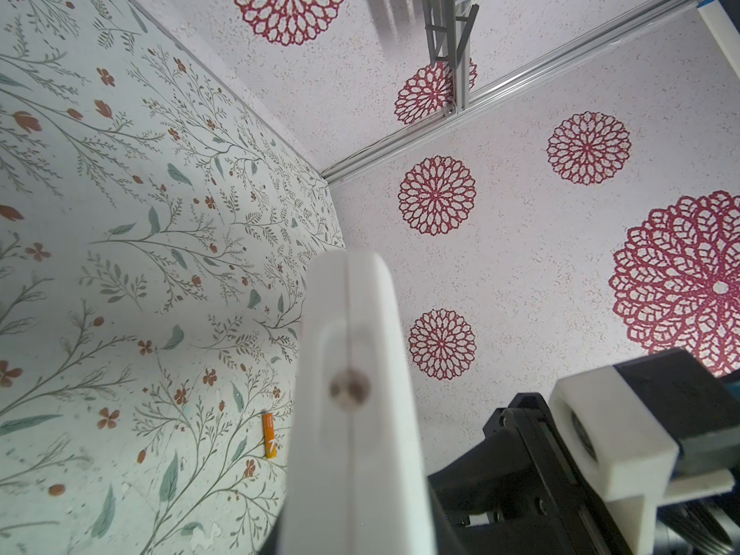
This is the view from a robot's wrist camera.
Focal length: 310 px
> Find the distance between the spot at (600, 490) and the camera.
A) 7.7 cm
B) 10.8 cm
B
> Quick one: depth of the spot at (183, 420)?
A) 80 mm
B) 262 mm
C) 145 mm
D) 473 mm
B
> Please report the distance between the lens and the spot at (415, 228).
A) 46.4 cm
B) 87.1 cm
B
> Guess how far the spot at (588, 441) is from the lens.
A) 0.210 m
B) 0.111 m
B
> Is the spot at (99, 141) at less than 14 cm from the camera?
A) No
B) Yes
A
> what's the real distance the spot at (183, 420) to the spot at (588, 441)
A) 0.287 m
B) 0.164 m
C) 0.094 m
A
